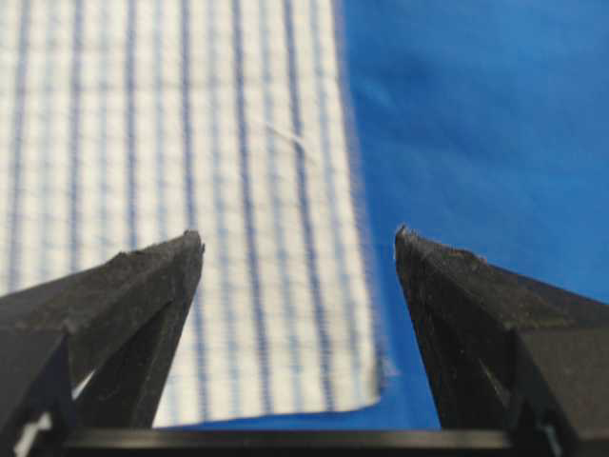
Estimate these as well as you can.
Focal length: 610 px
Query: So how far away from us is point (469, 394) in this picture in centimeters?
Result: Its depth is about 12.6 cm.
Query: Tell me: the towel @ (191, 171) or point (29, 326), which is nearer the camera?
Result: That's point (29, 326).
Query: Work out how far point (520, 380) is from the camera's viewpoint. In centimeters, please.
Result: It's about 8.9 cm away.
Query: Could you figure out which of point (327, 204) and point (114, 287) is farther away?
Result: Point (327, 204) is the more distant one.
